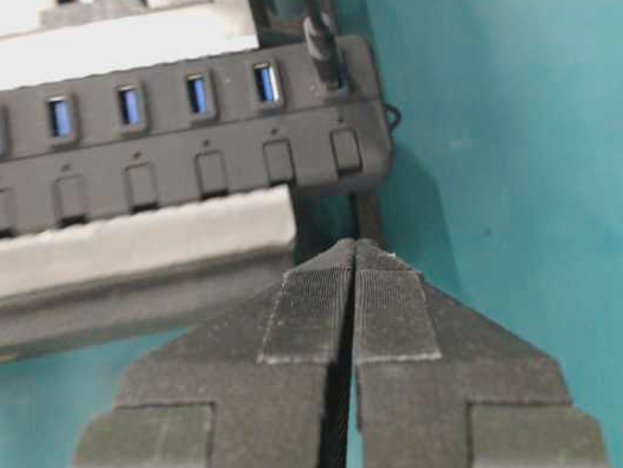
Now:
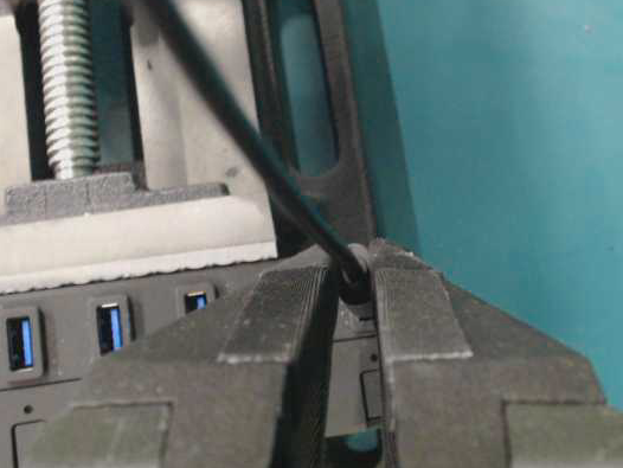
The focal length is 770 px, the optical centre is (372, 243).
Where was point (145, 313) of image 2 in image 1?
[155, 94]
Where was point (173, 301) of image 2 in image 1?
[177, 83]
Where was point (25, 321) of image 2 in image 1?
[62, 103]
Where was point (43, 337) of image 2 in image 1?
[76, 114]
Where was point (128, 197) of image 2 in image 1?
[137, 12]
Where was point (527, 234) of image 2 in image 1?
[472, 62]
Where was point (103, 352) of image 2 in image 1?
[124, 124]
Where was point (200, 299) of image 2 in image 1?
[199, 81]
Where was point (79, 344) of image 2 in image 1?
[105, 117]
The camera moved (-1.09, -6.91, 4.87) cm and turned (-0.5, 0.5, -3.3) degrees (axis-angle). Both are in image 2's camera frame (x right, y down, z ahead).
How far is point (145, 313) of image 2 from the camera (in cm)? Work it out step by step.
Same point in image 1: (155, 94)
Lens distortion: small
With the camera's turn undone = (155, 94) rotated by (0.5, -0.5, 3.3) degrees = (157, 74)
Shift in y = 74 - 313 = -239 px
Pixels from centre = 74 - 243 = -169 px
Depth = (focal length · move down - pixels from centre · move ahead) / shift = (770 · (-6.91) - (-169) · 4.87) / (-239) = (-5320.7 - (-823.03)) / (-239) = -4497.67 / (-239) = 18.8 cm
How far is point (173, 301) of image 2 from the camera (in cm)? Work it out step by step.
Same point in image 1: (177, 83)
Lens distortion: small
With the camera's turn undone = (177, 83) rotated by (0.5, -0.5, 3.3) degrees = (179, 64)
Shift in y = 64 - 301 = -237 px
Pixels from centre = 64 - 243 = -179 px
Depth = (focal length · move down - pixels from centre · move ahead) / shift = (770 · (-6.91) - (-179) · 4.87) / (-237) = (-5320.7 - (-871.73)) / (-237) = -4448.97 / (-237) = 18.8 cm
